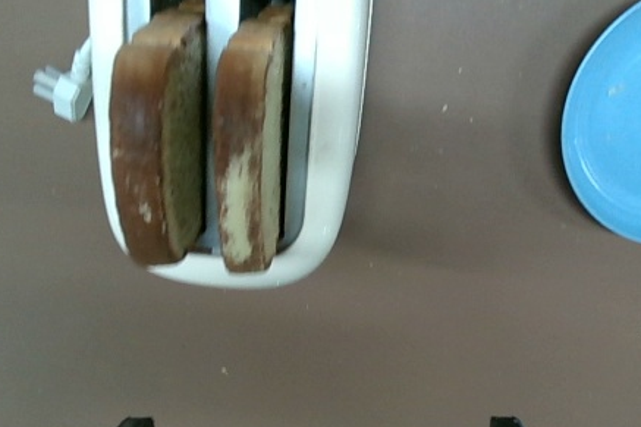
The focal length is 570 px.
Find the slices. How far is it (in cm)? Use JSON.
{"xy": [160, 137], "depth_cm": 21.5}
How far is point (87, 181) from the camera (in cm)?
45.6
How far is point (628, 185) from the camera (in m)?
0.446
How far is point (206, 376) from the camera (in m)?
0.522
